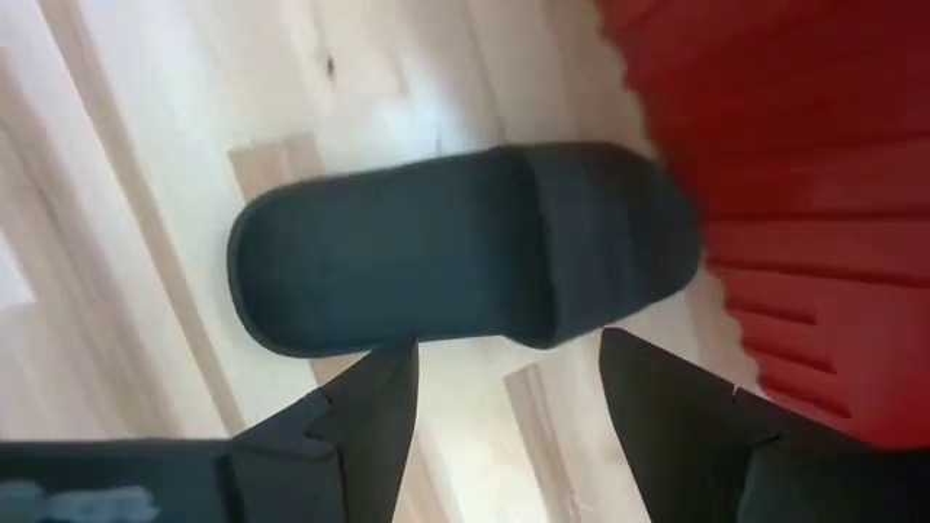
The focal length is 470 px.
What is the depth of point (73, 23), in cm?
19.3
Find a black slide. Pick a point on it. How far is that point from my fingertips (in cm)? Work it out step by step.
Where the fingertips would meet: at (511, 344), depth ≈ 10.9 cm
Black slide: at (518, 241), depth ≈ 19.4 cm
Forward = object depth − fingertip depth = 19.4 − 10.9 = 8.5 cm
Right of the fingertips ≈ 1.1 cm
Down from the fingertips ≈ -2.8 cm
Total distance = √(forward² + right² + down²) = √(8.5² + 1.1² + (-2.8)²) = 9.0 cm
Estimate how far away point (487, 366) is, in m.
0.257
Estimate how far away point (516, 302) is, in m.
0.200
